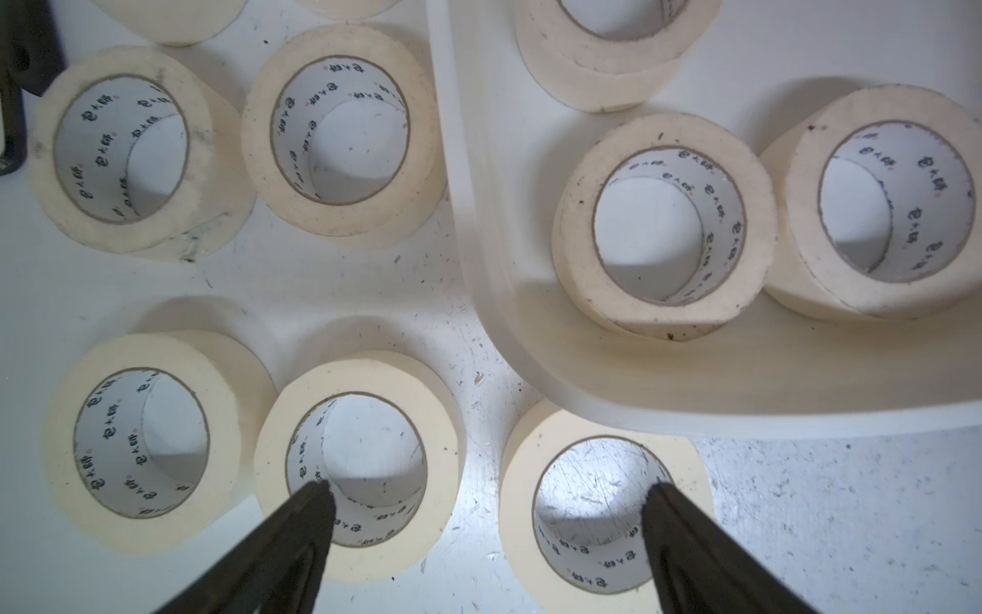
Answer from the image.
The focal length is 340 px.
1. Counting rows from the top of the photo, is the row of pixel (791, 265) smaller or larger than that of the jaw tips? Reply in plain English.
The row number is smaller for pixel (791, 265).
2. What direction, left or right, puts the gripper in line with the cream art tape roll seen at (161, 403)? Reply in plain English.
Left, no doubt.
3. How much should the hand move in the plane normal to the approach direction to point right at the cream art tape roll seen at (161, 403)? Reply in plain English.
Move the gripper 22.0 cm to the left and 7.1 cm down.
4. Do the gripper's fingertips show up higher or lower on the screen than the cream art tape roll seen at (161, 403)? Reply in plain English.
The gripper's fingertips are lower in the image.
